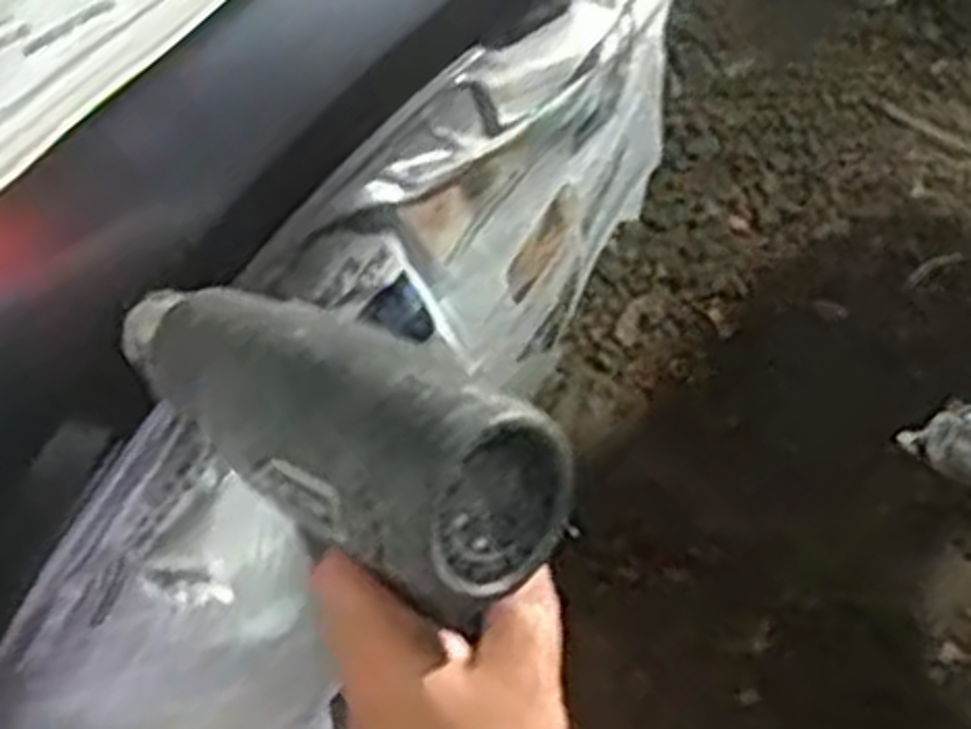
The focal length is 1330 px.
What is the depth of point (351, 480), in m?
0.440
